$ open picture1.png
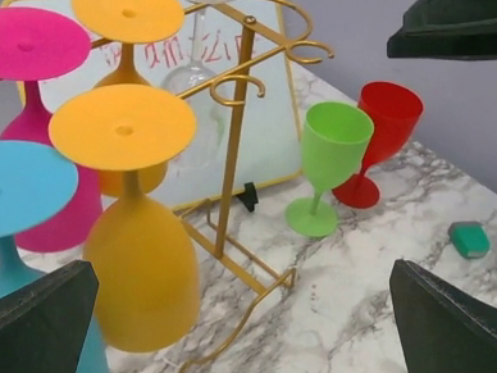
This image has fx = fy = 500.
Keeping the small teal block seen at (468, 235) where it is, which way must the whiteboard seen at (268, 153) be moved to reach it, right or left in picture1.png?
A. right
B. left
A.

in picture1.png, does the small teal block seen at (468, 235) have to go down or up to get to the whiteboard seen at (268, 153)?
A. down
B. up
B.

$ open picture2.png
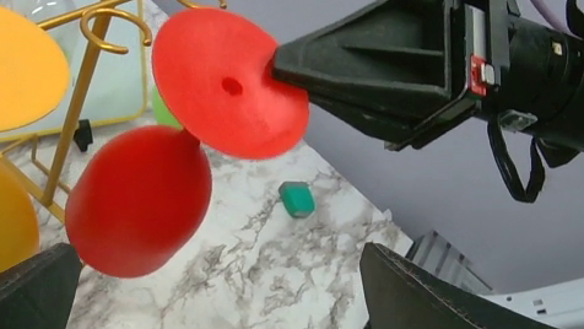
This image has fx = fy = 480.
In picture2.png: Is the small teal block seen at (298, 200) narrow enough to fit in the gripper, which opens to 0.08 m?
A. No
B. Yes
B.

